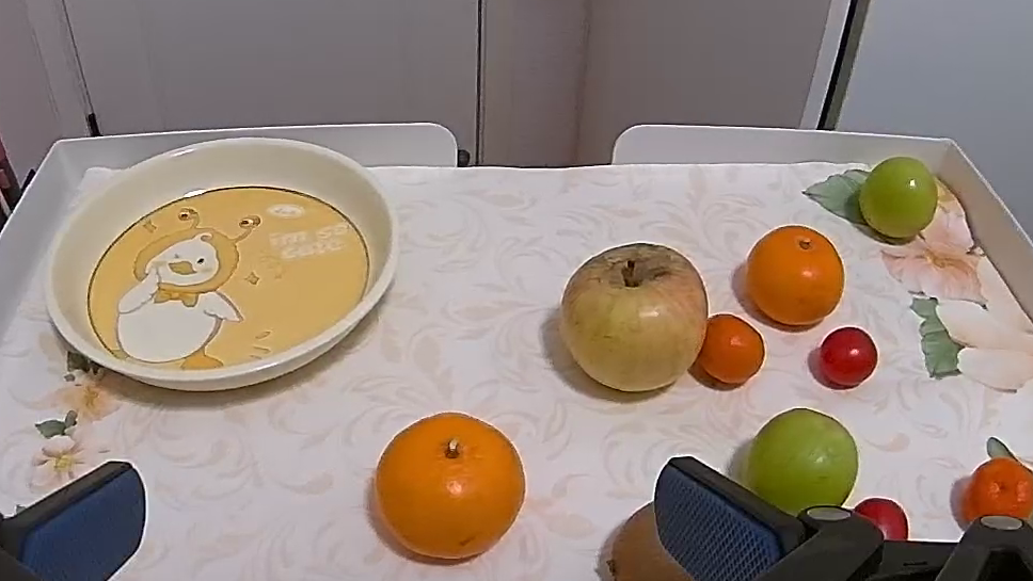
The large round orange at 449,480 is approximately 58 mm in width.
The distance from the camera to the brown kiwi at 638,571 is 286 mm.
The large round orange at 449,480 lies at roughly 296 mm from the camera.
